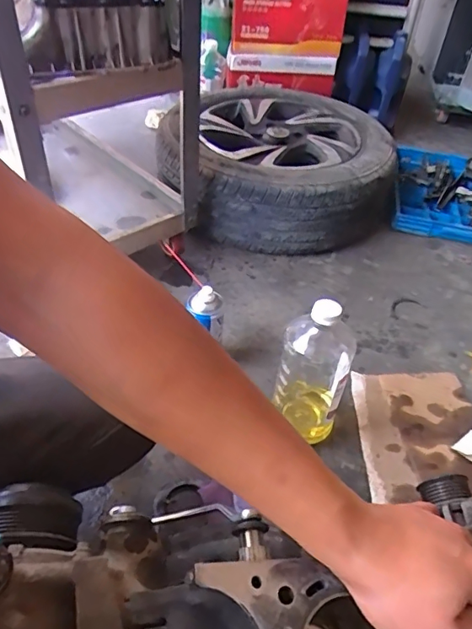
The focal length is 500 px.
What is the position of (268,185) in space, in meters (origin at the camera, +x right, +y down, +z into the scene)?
(0.074, -0.297, 1.143)

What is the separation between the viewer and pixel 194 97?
971 mm

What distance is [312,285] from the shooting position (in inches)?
47.17

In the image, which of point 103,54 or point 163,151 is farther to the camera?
point 163,151

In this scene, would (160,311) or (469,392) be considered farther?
(469,392)

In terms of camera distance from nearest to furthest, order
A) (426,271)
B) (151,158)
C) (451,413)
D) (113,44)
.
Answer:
(113,44) < (451,413) < (426,271) < (151,158)

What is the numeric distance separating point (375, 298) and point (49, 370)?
0.847 metres

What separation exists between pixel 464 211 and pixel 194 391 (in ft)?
4.455

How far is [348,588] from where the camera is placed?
31.8 centimetres

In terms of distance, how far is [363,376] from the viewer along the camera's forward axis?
3.191 feet

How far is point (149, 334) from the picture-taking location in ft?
0.862

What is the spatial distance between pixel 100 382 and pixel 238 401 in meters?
0.077

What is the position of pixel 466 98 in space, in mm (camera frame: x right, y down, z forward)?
(800, -751, 1730)

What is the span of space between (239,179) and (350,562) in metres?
0.956

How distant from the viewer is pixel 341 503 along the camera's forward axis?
1.024 feet

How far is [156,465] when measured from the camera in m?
0.813

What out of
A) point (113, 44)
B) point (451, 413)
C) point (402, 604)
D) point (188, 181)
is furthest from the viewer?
point (188, 181)

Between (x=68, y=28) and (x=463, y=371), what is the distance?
3.095 ft

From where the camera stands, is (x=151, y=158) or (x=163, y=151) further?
(x=151, y=158)

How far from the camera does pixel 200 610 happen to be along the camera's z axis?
353 millimetres

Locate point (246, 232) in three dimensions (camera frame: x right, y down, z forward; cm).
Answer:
(2.5, -19.7, 119.4)

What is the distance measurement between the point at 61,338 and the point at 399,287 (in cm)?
104.7

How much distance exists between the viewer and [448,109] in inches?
70.40
